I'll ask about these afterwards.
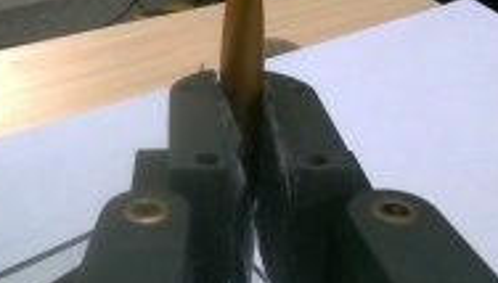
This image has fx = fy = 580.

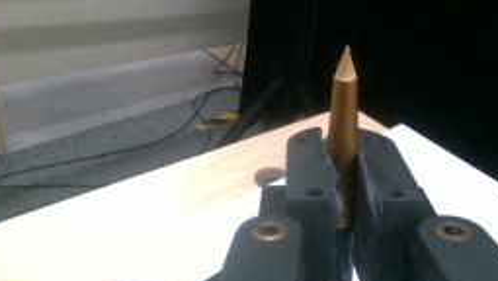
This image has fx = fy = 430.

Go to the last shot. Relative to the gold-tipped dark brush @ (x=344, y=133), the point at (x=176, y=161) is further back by 1518 mm.
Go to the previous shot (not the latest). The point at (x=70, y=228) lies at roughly 266 mm from the camera.
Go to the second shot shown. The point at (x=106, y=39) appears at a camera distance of 1531 mm.
